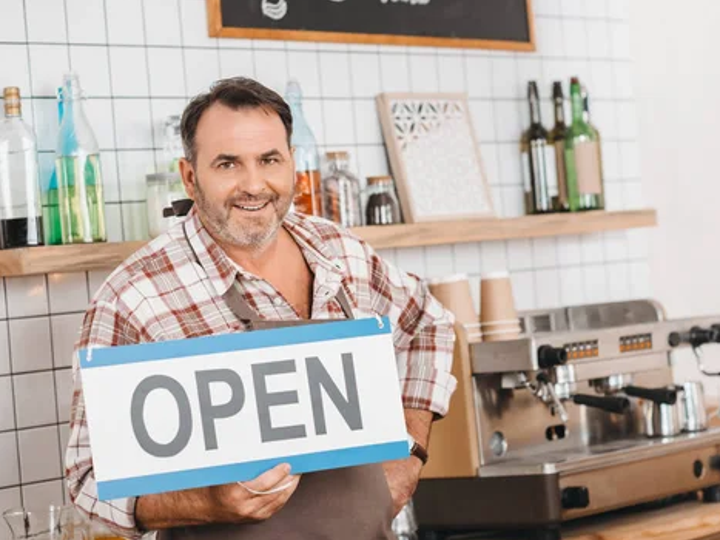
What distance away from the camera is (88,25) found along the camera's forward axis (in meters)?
2.97

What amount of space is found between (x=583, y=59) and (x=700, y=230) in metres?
0.58

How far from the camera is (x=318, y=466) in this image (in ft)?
6.48

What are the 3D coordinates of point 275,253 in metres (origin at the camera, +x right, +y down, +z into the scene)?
(-0.14, -0.03, 2.35)

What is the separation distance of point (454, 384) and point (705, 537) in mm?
923

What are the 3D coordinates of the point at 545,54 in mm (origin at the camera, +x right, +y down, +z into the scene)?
(505, -587, 3857)

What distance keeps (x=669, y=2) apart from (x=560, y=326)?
3.42ft

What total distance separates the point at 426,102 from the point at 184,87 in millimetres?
701

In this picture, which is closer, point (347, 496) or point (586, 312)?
point (347, 496)

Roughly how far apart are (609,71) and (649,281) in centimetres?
61

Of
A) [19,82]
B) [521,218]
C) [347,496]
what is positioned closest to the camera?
[347,496]

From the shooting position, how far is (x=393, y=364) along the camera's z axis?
6.77ft

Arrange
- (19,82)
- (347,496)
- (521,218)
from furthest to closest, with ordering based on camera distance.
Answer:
(521,218) → (19,82) → (347,496)

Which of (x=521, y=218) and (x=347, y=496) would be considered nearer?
(x=347, y=496)

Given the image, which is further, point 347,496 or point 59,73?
point 59,73

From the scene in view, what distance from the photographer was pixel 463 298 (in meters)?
3.23

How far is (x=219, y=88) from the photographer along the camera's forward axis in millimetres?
2245

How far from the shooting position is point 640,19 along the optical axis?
13.3 feet

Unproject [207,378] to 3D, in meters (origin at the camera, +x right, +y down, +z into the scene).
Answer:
(-0.21, 0.15, 1.95)

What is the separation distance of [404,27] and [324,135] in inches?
15.1

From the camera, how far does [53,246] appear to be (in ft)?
8.96

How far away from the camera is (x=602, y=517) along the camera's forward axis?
320 cm

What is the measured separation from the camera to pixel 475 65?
12.1 ft
